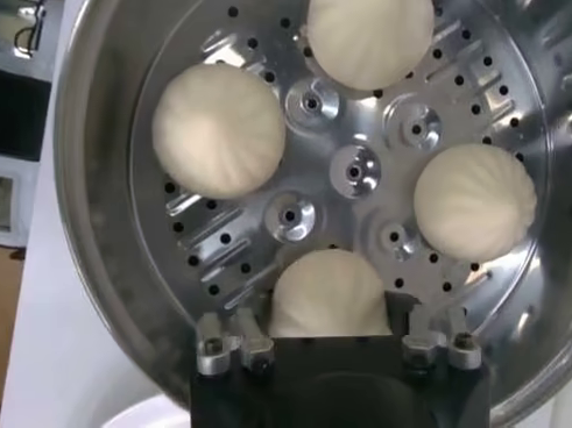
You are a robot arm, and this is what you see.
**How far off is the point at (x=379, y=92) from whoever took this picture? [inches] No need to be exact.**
It's roughly 10 inches from the lens.

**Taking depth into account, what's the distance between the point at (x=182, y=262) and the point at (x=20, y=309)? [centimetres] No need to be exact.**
I get 25 centimetres.

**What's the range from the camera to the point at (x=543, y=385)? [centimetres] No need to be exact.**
19 centimetres, roughly.

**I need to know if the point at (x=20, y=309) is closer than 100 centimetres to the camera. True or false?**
true

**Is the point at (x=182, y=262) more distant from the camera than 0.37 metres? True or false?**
false

